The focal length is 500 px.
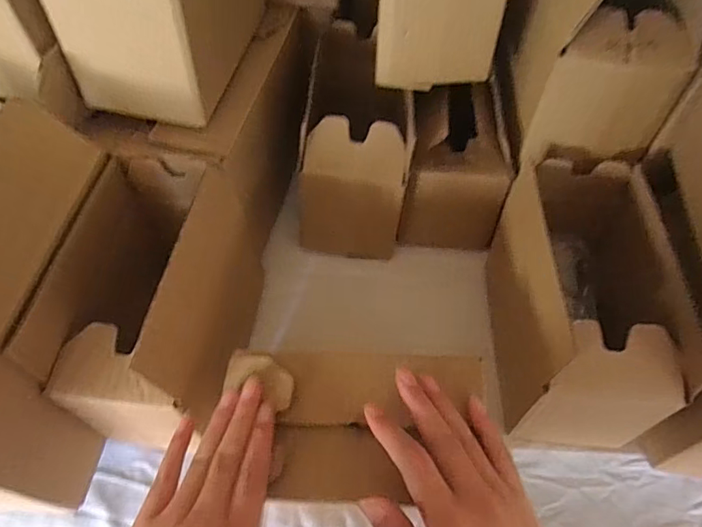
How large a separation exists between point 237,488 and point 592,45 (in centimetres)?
37.3

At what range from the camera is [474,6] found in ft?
1.256

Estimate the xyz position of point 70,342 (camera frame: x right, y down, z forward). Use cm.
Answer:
(-19.0, 5.4, 33.8)

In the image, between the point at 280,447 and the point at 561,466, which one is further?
the point at 561,466

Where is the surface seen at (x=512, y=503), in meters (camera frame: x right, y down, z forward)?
(0.091, 0.136, 0.283)

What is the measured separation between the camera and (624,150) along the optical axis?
396 millimetres

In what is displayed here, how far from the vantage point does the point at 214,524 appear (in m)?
0.277

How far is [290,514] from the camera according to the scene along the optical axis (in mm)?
398

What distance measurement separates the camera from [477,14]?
386 mm

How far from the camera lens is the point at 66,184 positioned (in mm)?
363

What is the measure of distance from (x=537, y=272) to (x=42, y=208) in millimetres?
347

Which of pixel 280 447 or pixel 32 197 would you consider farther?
pixel 32 197

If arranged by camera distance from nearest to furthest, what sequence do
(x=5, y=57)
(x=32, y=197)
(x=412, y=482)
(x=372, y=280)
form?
1. (x=412, y=482)
2. (x=32, y=197)
3. (x=5, y=57)
4. (x=372, y=280)

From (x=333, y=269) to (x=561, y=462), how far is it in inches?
10.73

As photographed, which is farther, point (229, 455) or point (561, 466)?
point (561, 466)

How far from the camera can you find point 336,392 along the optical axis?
1.075ft

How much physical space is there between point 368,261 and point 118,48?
29.7 centimetres

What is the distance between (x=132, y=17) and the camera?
33.1 cm

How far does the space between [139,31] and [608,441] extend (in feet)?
1.522

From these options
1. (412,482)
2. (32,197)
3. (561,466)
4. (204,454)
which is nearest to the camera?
(412,482)

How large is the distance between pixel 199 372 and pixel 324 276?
194 mm

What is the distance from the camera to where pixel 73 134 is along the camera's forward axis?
0.370 meters

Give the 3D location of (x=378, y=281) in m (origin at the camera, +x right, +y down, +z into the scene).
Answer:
(0.029, 0.019, 0.529)
